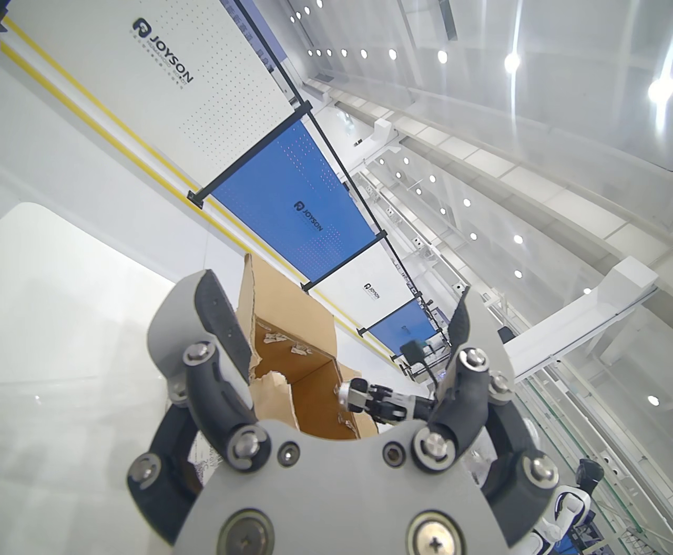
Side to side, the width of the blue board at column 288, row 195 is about 0.9 m.
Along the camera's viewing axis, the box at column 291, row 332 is 0.5 m out.
